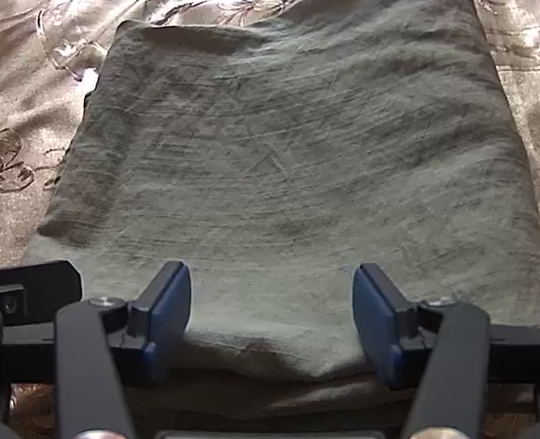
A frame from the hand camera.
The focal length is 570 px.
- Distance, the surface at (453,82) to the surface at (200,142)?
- 11.4 cm.
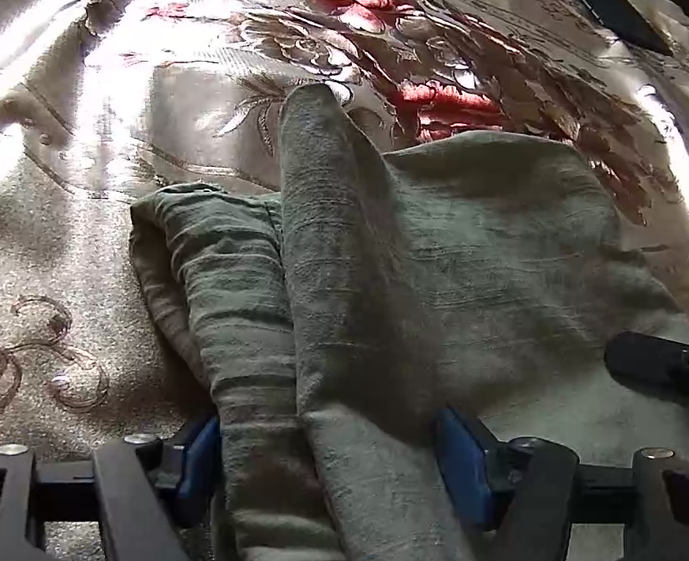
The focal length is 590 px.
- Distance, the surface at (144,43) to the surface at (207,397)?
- 20.1 cm.
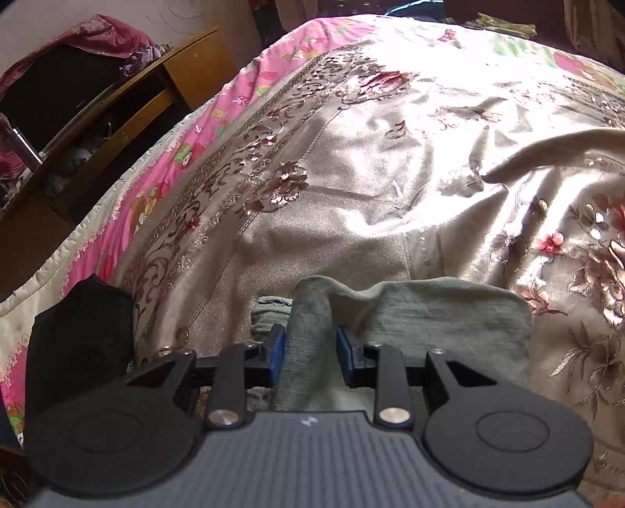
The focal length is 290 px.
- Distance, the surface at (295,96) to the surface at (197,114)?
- 33.1 cm.
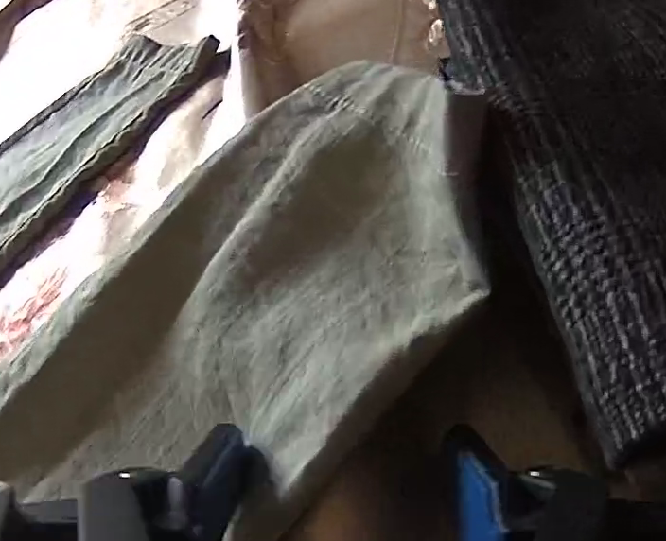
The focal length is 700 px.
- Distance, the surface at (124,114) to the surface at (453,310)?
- 21.8 cm.
